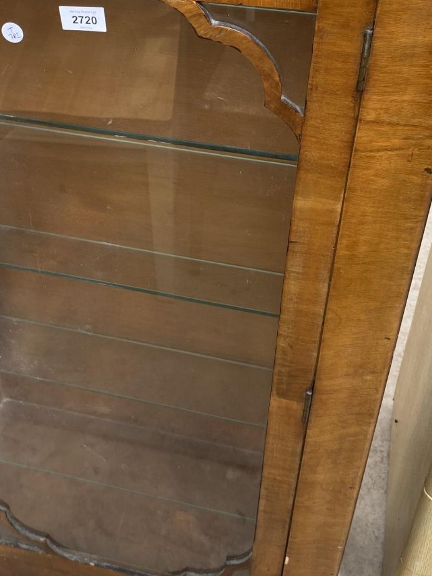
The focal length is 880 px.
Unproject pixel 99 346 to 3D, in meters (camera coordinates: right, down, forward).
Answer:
(-0.15, 0.08, 1.16)

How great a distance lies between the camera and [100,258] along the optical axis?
102cm

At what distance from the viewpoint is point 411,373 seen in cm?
151

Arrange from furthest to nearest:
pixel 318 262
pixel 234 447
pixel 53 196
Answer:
pixel 234 447, pixel 53 196, pixel 318 262

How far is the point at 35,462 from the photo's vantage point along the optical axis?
1303 mm

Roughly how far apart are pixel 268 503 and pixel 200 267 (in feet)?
1.03

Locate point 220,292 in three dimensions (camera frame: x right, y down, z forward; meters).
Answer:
(0.00, 0.00, 0.99)

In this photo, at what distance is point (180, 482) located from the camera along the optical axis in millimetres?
1283

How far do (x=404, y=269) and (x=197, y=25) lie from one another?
0.95 ft

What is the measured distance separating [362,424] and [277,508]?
0.66 feet

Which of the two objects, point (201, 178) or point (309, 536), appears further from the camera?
point (309, 536)

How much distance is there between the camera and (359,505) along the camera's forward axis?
160 cm

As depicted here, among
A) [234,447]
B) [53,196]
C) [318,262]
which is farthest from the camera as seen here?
[234,447]

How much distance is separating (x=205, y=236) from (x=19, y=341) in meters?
0.35

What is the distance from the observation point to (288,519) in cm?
111

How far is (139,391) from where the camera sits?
1193 millimetres

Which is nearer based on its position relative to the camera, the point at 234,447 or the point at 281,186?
the point at 281,186

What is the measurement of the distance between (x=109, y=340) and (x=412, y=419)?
1.76 feet

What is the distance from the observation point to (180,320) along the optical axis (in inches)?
43.4

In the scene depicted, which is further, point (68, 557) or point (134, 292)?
point (68, 557)

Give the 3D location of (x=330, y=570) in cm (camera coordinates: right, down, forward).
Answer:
(14, 36, 118)

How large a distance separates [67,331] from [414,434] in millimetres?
564

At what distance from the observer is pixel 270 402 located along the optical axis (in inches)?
38.5
